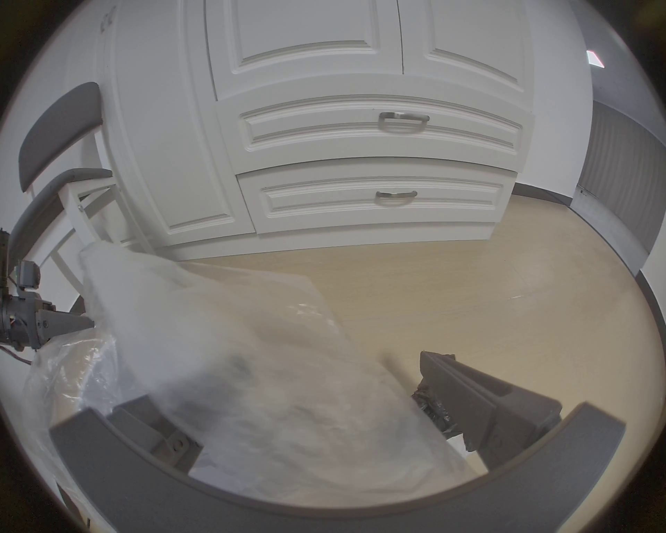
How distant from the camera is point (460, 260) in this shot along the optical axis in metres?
0.471

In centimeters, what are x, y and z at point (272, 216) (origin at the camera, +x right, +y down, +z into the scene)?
(-16.6, -13.9, 47.3)

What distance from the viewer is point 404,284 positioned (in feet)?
1.400

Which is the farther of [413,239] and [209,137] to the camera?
[413,239]

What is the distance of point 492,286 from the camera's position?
38.9cm

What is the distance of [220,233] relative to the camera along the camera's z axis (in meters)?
0.503

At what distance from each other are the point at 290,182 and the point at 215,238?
324 mm

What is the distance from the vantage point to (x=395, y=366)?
0.288 metres

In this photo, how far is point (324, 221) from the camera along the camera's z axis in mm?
484

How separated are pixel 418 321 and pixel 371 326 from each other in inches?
4.04

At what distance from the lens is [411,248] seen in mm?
525

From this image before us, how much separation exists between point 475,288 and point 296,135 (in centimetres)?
56.1

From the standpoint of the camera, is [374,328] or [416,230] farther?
[416,230]

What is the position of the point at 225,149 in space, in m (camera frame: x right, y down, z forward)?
(-0.253, -0.277, 0.339)

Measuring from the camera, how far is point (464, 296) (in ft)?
1.241

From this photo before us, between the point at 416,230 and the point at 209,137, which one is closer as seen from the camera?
the point at 209,137

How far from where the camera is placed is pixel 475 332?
30.8cm

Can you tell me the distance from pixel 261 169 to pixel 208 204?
0.646ft

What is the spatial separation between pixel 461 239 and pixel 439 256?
0.141 m

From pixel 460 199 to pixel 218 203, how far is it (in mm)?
679

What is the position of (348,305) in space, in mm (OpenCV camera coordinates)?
(36, 85, 398)
